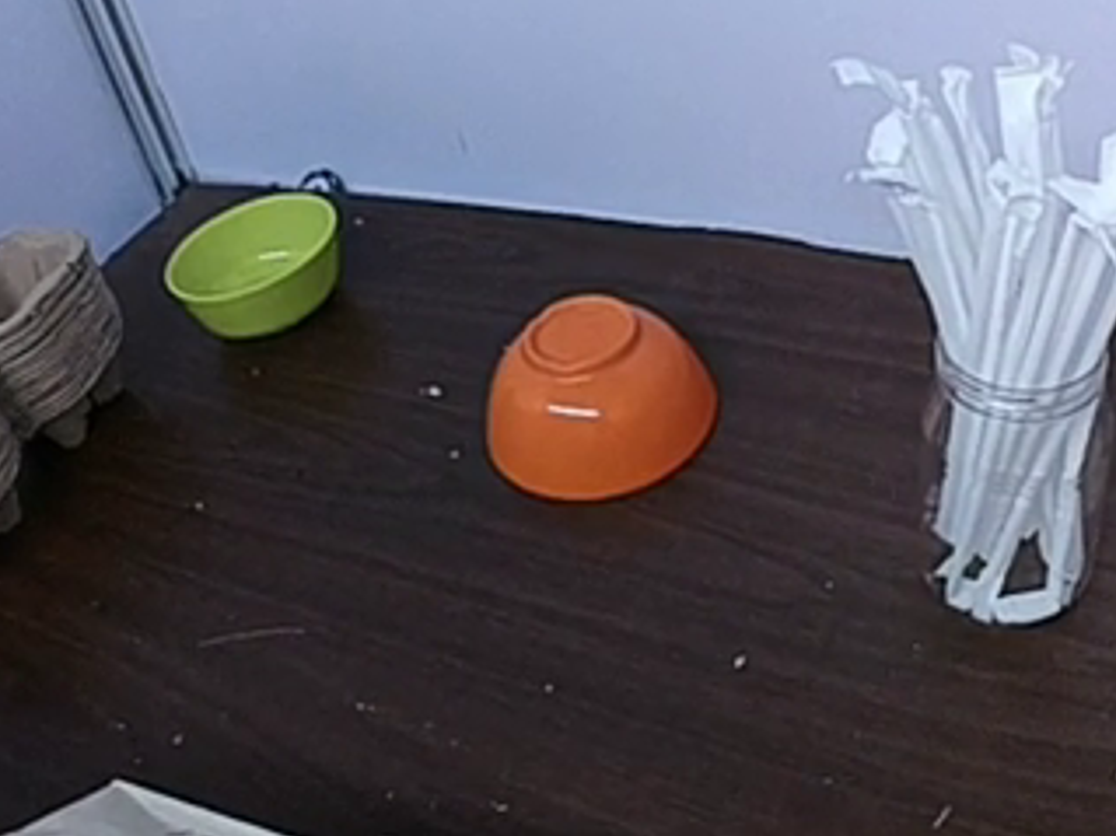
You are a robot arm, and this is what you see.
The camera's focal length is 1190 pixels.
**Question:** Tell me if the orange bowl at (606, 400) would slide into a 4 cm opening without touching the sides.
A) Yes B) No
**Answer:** B

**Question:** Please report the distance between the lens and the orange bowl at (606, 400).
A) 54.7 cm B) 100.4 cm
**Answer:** A

